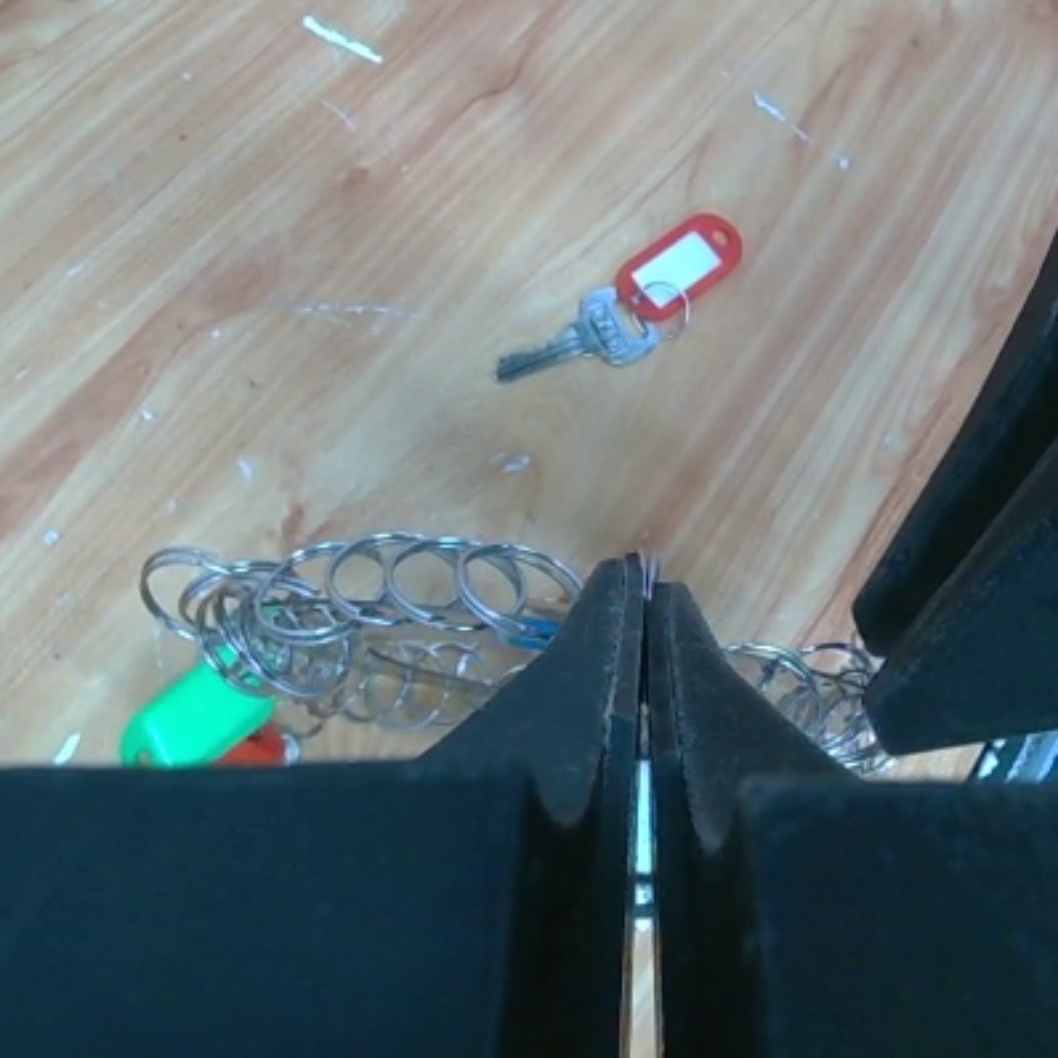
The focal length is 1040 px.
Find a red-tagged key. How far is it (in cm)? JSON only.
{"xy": [700, 248], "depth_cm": 33.7}
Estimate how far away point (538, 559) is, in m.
0.299
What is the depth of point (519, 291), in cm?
31.8
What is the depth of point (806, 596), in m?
0.319
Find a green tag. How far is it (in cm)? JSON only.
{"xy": [198, 719], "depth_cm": 25.6}
